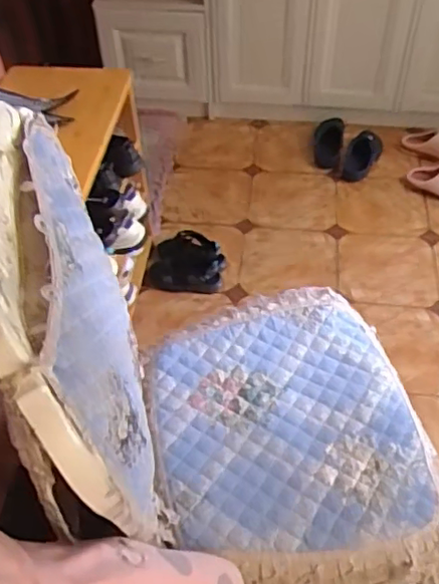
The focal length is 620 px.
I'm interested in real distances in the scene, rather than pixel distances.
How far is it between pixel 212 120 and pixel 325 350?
1330 millimetres

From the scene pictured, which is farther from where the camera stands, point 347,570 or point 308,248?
point 308,248

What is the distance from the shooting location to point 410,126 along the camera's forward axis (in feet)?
7.13

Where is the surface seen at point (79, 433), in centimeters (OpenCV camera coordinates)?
(-11.9, 12.1, 52.6)

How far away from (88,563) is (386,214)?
1592mm

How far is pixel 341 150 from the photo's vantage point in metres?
2.09

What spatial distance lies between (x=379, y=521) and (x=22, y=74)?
1185mm

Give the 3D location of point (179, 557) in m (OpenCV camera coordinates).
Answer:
(-0.049, 0.327, 0.762)

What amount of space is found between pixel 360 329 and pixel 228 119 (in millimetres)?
1293

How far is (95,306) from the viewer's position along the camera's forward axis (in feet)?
2.39

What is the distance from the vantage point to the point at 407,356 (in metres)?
1.67

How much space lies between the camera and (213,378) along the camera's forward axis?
1.07 meters

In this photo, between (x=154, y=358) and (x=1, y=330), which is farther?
(x=154, y=358)

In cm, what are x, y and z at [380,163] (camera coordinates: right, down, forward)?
(53.7, -43.1, 206.5)

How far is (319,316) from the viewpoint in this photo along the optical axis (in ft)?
3.75

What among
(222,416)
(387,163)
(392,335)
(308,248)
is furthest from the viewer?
(387,163)

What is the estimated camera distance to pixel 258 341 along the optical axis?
1114mm

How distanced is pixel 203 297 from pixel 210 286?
0.134 ft

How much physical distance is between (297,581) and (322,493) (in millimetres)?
129

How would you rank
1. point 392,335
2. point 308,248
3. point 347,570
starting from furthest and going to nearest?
point 308,248 → point 392,335 → point 347,570

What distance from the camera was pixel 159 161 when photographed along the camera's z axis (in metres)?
2.14

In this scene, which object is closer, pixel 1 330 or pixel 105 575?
pixel 1 330

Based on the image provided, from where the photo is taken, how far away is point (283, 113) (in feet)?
7.18
